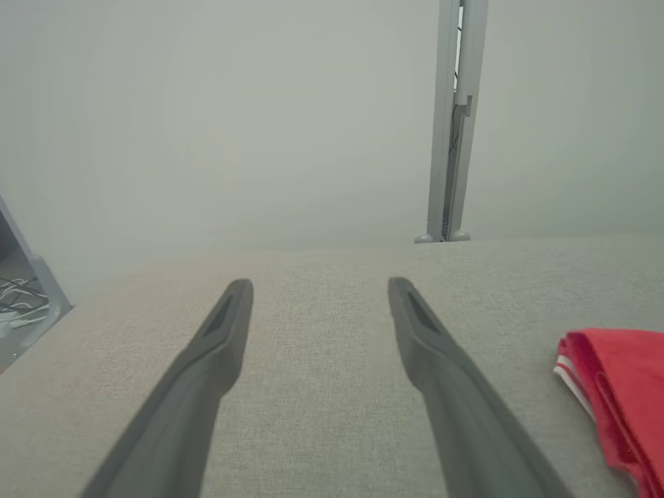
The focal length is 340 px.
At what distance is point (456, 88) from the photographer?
61.4 cm

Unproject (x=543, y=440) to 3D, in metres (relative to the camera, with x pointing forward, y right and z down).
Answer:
(0.191, 0.124, 0.113)

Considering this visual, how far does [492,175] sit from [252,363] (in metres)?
0.607

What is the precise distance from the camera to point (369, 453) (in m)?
0.195

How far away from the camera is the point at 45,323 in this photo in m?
0.889

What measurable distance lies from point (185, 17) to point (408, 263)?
1.864 feet

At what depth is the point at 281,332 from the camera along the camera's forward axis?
29.7 cm

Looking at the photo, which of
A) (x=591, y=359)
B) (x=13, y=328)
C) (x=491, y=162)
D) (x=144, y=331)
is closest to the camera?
(x=591, y=359)

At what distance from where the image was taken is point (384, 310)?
0.310 m

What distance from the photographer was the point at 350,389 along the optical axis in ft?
0.773

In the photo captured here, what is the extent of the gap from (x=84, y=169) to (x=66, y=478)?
714mm

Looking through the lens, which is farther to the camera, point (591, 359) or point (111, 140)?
point (111, 140)

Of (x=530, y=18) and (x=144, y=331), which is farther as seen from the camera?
(x=530, y=18)

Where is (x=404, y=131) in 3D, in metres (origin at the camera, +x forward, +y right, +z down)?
(0.641, 0.134, -0.219)

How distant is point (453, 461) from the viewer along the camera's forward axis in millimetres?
63

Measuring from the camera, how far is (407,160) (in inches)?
26.15

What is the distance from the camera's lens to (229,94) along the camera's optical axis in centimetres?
63.0

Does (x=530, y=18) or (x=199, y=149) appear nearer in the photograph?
(x=530, y=18)

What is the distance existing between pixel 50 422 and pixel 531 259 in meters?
0.469

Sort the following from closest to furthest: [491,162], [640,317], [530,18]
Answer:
[640,317]
[530,18]
[491,162]

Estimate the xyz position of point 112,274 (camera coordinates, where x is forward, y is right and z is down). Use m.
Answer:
(0.839, -0.563, 0.066)

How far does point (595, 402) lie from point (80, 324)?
0.459 meters

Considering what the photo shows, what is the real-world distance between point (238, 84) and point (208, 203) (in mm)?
253
